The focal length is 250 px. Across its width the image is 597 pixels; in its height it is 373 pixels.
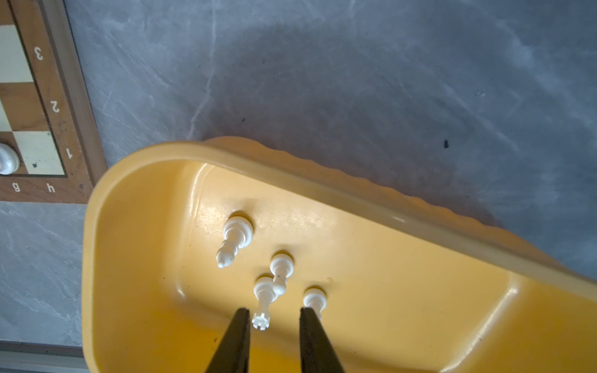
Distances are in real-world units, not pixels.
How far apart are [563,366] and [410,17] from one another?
185 mm

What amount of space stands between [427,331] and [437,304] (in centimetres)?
2.3

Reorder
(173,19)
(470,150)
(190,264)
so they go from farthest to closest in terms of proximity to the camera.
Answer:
(190,264) > (470,150) > (173,19)

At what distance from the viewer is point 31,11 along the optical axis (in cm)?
10.9

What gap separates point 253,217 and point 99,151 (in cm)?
10.5

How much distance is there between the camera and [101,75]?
13.5 centimetres

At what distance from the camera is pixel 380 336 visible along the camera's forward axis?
0.194m

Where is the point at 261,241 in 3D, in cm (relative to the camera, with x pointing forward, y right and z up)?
(16.8, -2.5, -3.4)

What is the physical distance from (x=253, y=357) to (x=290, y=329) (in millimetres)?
33

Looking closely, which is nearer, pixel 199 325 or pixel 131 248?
pixel 131 248

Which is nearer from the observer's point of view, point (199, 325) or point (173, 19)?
point (173, 19)

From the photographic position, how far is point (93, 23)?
125mm

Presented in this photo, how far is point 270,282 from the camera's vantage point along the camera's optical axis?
0.575 ft

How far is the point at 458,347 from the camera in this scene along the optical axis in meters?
0.194

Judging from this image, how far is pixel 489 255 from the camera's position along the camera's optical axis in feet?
0.304

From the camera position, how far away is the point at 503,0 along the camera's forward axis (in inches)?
4.76

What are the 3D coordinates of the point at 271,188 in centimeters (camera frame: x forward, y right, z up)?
(15.3, -1.7, -0.1)
